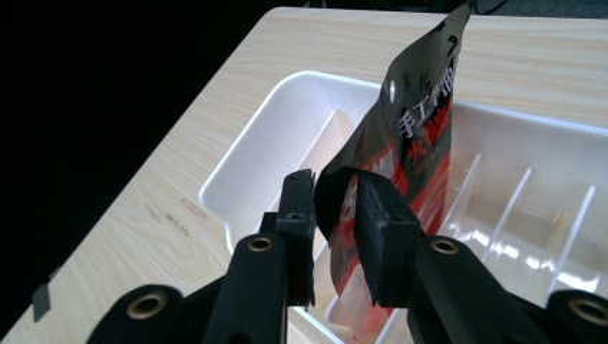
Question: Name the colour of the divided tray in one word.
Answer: White

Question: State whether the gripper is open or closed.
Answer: Closed around a packet

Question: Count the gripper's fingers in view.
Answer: Two

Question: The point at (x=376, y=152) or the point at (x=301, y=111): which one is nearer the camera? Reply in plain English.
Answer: When the point at (x=376, y=152) and the point at (x=301, y=111) are compared by distance to the camera, the closer is the point at (x=376, y=152).

